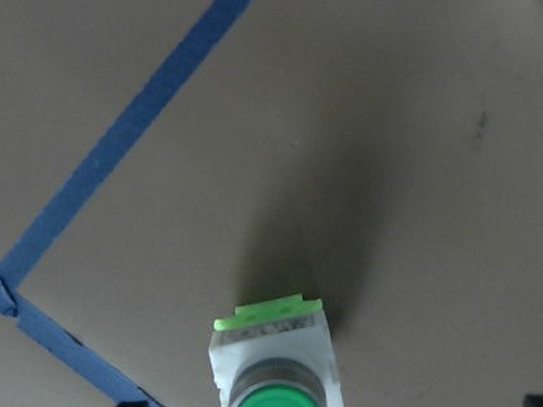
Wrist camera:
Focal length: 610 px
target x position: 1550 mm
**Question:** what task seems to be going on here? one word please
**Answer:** unclear

**Question:** closest to cam between the point located at (272, 391) and the worktop located at (121, 22)? Tell me briefly.
**Answer:** The point located at (272, 391) is closer.

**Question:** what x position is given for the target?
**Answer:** the target x position is 1550 mm.

**Question:** Which of pixel (292, 340) and pixel (505, 254) is at the greater distance from the camera? Tell me briefly.
**Answer:** Pixel (505, 254) is deeper.

**Question:** Guess how far pixel (65, 227) is from the lens. Tell me briefly.
**Answer:** It's 0.214 metres away.

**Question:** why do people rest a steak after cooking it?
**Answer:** resting helps the meat hold on to its juices when you cut it.

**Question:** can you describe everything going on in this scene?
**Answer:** a plain grey-brown surface fills most of the view, with strips of blue tape meeting at a corner on the left. at the bottom there's a whitish block-like thing with a bright green strip along its top edge and a round green part with a dark rim. a soft shadow stretches up from it across the surface.

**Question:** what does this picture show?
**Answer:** it shows a whitish object with bright green parts on a plain surface marked with blue tape.

